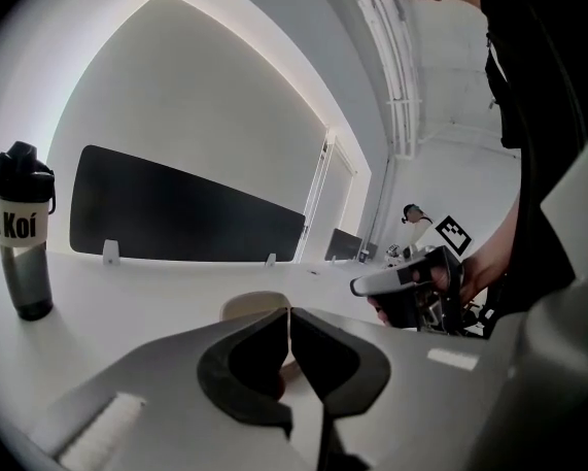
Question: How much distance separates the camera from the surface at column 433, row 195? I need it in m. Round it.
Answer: 2.44 m.

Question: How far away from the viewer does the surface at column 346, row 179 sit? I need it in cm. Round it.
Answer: 164 cm.

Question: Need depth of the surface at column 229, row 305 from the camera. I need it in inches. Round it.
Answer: 9 in.

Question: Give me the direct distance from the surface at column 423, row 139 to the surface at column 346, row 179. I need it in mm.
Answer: 2518 mm.

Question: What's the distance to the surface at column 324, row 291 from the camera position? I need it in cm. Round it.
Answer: 56 cm.

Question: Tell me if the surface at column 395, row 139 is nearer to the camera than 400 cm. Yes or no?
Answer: Yes.

